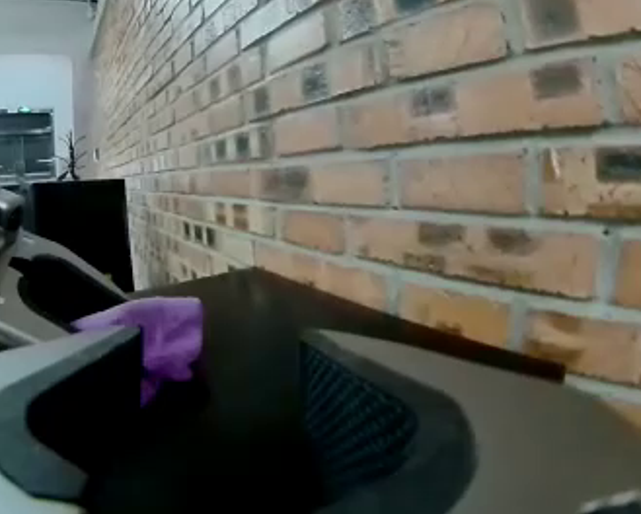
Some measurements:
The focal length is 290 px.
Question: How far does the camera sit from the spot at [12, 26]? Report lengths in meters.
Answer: 1.017 m

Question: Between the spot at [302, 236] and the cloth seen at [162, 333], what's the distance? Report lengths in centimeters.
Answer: 25.3 cm

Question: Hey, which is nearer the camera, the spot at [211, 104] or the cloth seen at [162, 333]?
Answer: the cloth seen at [162, 333]

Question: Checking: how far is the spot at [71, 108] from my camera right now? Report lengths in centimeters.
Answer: 215.0 cm

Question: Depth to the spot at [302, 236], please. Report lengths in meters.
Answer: 0.404 m

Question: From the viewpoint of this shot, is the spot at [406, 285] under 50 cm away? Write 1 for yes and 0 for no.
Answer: 1

